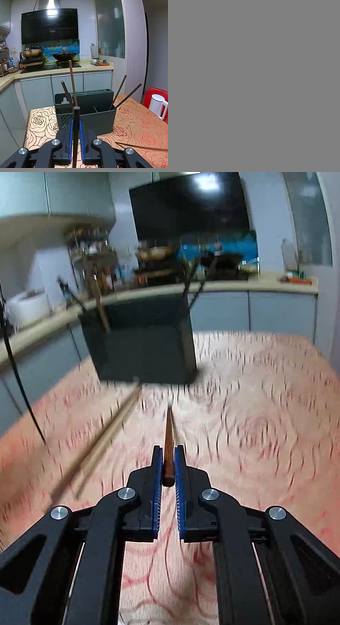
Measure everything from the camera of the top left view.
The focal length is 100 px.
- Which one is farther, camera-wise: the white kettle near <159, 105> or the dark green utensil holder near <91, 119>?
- the white kettle
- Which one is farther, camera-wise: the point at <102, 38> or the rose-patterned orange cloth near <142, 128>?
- the point at <102, 38>
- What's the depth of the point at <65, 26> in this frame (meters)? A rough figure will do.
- approximately 1.37 meters
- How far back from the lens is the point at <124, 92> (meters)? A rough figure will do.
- approximately 1.11 meters
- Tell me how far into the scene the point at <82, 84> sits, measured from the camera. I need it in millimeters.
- approximately 1243 millimeters
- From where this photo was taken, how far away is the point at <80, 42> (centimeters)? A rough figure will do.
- approximately 162 centimeters
